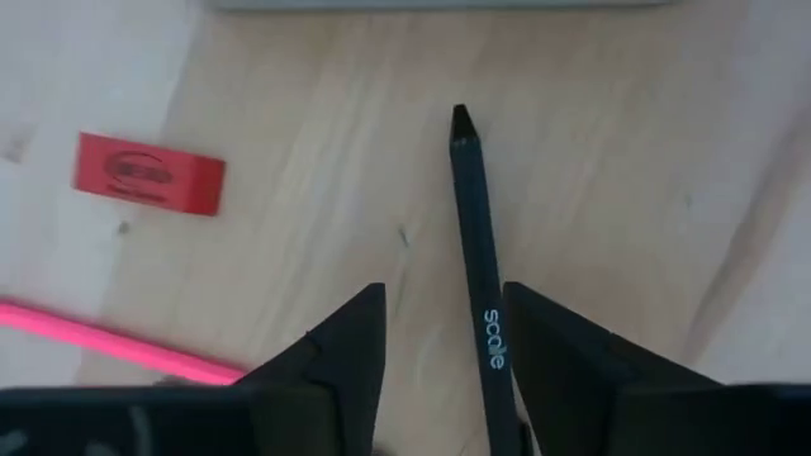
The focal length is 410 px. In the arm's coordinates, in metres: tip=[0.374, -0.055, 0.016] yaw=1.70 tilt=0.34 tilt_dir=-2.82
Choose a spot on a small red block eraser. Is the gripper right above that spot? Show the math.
Small red block eraser: at (150, 174)
Going straight down, the gripper lands at: (445, 288)
Gap right in the image ≈ -0.100 m
Gap up in the image ≈ 0.039 m
Image right, in the arm's axes = (cos(yaw), sin(yaw)) = (cos(1.70), sin(1.70)) = (-0.129, 0.992)
Image up, in the arm's axes = (-sin(yaw), cos(yaw)) = (-0.992, -0.129)
Move = gap right × image right + gap up × image up = -0.100 × (-0.129, 0.992) + 0.039 × (-0.992, -0.129) = (-0.026, -0.104) m
Target = tip + move = (0.374, -0.055) + (-0.026, -0.104) = (0.348, -0.159) m
Length of the move = √((-0.026)² + (-0.104)²) = 0.107 m
Lined up (within 0.02 m)? 0.107 ≥ 0.02, so no
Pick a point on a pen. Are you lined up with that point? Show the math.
Pen: at (480, 271)
Going straight down, the gripper lands at: (445, 288)
Gap right in the image ≈ 0.011 m
Gap up in the image ≈ 0.007 m
Image right, in the arm's axes = (cos(yaw), sin(yaw)) = (cos(1.70), sin(1.70)) = (-0.129, 0.992)
Image up, in the arm's axes = (-sin(yaw), cos(yaw)) = (-0.992, -0.129)
Move = gap right × image right + gap up × image up = 0.011 × (-0.129, 0.992) + 0.007 × (-0.992, -0.129) = (-0.008, 0.010) m
Target = tip + move = (0.374, -0.055) + (-0.008, 0.010) = (0.366, -0.045) m
Length of the move = √((-0.008)² + 0.010²) = 0.013 m
Lined up (within 0.02 m)? 0.013 < 0.02, so yes
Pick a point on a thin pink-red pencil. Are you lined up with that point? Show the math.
Thin pink-red pencil: at (115, 341)
Going straight down, the gripper lands at: (445, 288)
Gap right in the image ≈ -0.117 m
Gap up in the image ≈ -0.020 m
Image right, in the arm's axes = (cos(yaw), sin(yaw)) = (cos(1.70), sin(1.70)) = (-0.129, 0.992)
Image up, in the arm's axes = (-sin(yaw), cos(yaw)) = (-0.992, -0.129)
Move = gap right × image right + gap up × image up = -0.117 × (-0.129, 0.992) + (-0.020) × (-0.992, -0.129) = (0.035, -0.113) m
Target = tip + move = (0.374, -0.055) + (0.035, -0.113) = (0.409, -0.168) m
Length of the move = √(0.035² + (-0.113)²) = 0.118 m
Lined up (within 0.02 m)? 0.118 ≥ 0.02, so no
